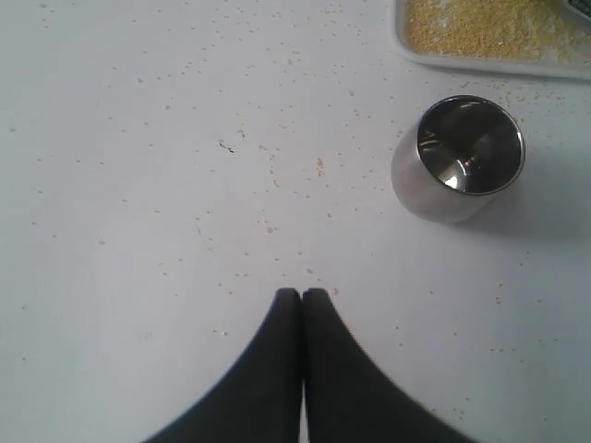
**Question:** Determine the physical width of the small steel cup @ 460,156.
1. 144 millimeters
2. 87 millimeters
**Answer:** 2. 87 millimeters

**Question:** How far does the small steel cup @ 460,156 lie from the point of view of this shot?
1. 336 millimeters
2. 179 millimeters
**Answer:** 1. 336 millimeters

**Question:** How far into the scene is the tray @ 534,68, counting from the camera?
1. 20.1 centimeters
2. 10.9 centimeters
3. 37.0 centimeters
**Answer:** 3. 37.0 centimeters

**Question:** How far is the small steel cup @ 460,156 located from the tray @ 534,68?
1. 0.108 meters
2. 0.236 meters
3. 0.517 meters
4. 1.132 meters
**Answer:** 1. 0.108 meters

